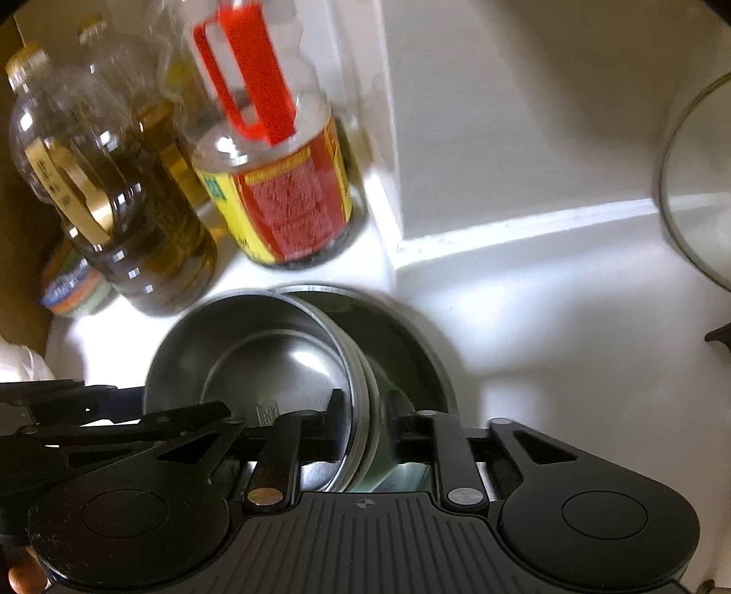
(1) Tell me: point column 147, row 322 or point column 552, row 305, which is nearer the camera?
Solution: point column 552, row 305
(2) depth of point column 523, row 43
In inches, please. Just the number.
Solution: 4.3
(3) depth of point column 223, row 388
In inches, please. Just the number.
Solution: 6.6
